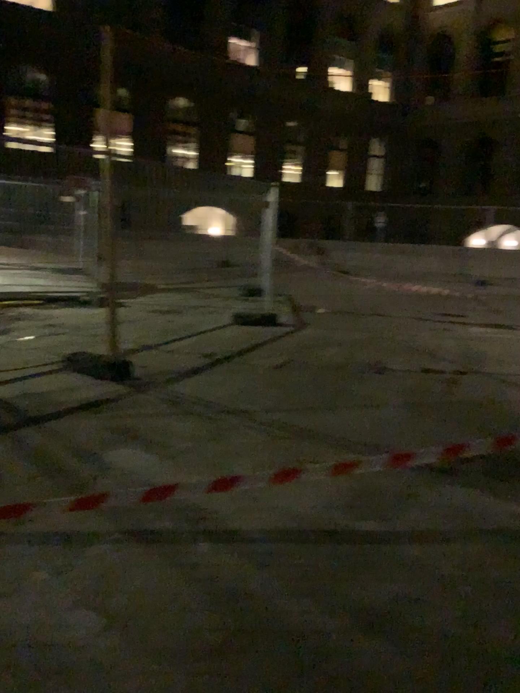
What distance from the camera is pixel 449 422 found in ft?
14.0

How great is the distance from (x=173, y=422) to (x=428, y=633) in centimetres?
236

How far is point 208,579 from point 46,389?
2.76 meters

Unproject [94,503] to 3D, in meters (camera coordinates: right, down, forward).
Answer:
(-0.82, 0.82, 2.87)

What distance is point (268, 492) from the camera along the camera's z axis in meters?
3.10

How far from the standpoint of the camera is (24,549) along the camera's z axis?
2469 mm

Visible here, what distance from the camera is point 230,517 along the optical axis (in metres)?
2.80

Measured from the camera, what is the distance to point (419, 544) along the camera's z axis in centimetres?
262

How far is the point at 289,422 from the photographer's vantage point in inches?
162

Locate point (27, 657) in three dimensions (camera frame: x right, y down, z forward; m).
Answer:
(-0.74, 1.02, 1.85)

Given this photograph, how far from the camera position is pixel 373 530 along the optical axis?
8.96 feet

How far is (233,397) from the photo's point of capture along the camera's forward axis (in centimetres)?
459

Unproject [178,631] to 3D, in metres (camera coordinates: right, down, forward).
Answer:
(-0.28, 1.01, 1.99)

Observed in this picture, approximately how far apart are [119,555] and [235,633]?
2.23 ft

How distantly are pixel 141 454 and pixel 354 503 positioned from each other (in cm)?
130

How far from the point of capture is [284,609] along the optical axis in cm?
212

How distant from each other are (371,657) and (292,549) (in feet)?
2.22

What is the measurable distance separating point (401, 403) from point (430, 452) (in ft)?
2.96
